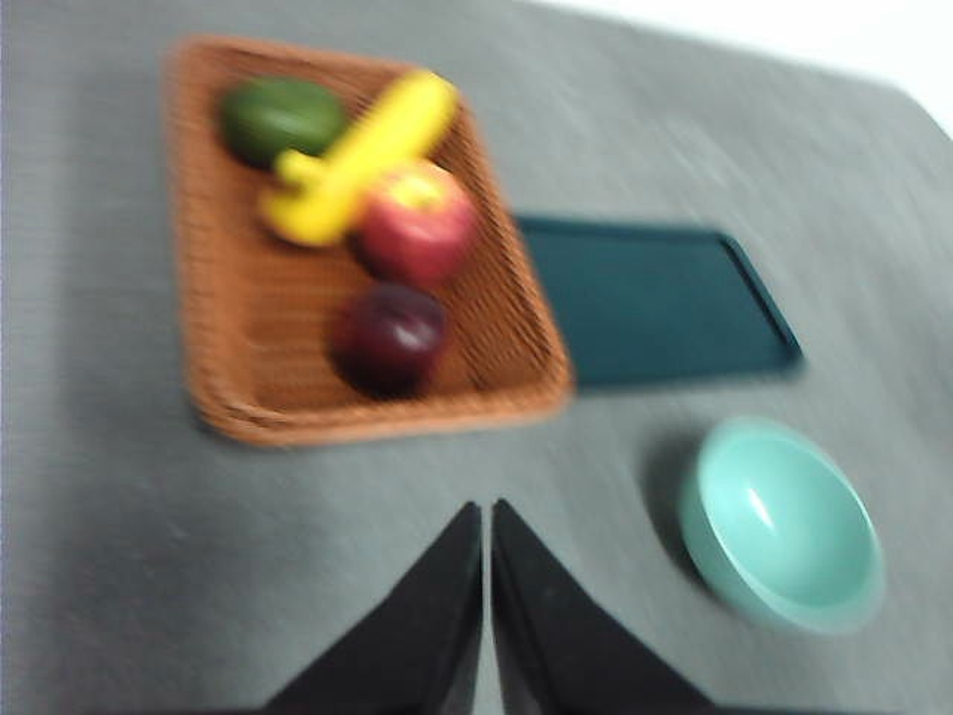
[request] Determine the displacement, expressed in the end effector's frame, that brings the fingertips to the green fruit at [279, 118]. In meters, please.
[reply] It's 0.131 m to the left, 0.063 m up and 0.346 m forward.
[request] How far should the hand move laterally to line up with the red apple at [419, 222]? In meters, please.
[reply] Roughly 0.041 m to the left.
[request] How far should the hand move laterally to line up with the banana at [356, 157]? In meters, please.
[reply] Roughly 0.083 m to the left.
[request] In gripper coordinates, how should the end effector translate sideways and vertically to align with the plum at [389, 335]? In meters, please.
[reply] The sideways and vertical offset from the gripper's axis to the plum at [389, 335] is 0.052 m to the left and 0.040 m down.
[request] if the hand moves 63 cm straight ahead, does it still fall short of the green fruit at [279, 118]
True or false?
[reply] false
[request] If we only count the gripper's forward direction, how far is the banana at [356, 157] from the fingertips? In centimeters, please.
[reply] Roughly 33.7 cm.
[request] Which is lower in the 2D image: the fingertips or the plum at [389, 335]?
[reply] The fingertips are lower in the 2D image.
